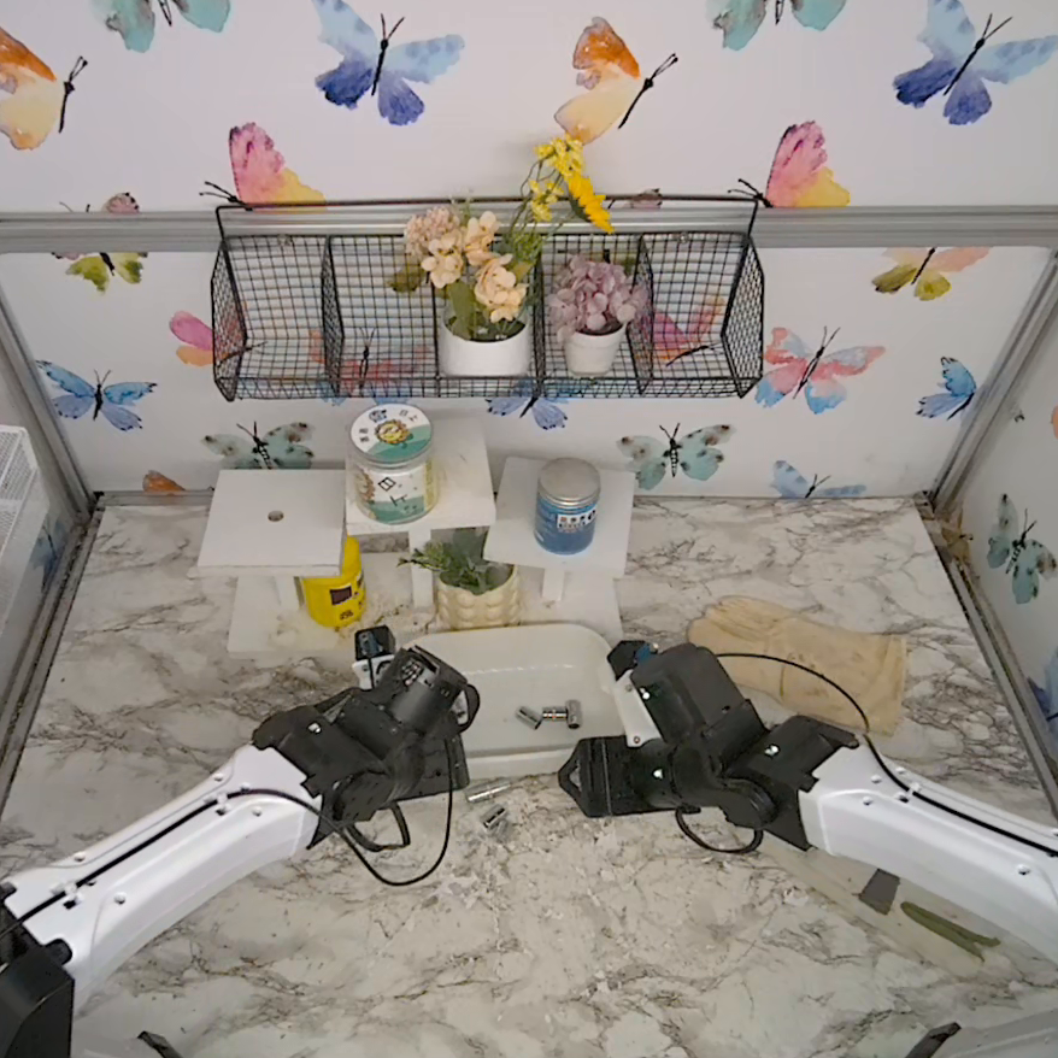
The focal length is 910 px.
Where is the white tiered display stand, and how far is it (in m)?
(268, 530), 0.991 m
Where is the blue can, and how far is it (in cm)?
(565, 497), 90.6 cm
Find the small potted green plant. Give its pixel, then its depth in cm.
(468, 594), 100.8 cm
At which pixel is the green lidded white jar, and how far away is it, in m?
(392, 444), 0.841 m
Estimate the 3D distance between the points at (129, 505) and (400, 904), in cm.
68.7
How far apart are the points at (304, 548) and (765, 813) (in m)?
0.554
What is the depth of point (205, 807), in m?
0.524
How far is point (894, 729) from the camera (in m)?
1.001
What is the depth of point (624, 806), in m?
0.758
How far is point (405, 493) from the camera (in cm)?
86.7
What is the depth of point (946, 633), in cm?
110.0
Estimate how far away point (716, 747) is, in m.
0.657
